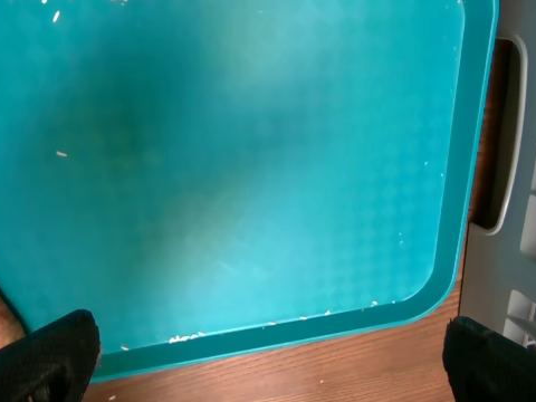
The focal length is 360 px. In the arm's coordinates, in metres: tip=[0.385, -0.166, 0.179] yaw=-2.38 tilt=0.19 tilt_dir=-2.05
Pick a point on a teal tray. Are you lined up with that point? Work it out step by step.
Teal tray: at (195, 158)
Going straight down, the gripper lands at: (227, 153)
Error right in the picture ≈ -0.022 m
Error up in the picture ≈ -0.003 m
Picture right, in the arm's axes = (cos(yaw), sin(yaw)) = (cos(-2.38), sin(-2.38)) = (-0.724, -0.690)
Picture up, in the arm's axes = (-sin(yaw), cos(yaw)) = (0.690, -0.724)
Move = error right * picture right + error up * picture up = -0.022 * (-0.724, -0.690) + (-0.003) * (0.690, -0.724) = (0.014, 0.017) m
Target = tip + move = (0.385, -0.166) + (0.014, 0.017) = (0.399, -0.149) m
Length of the move = sqrt(0.014^2 + 0.017^2) = 0.022 m
Lined up (within 0.02 m)? 0.022 >= 0.02, so no
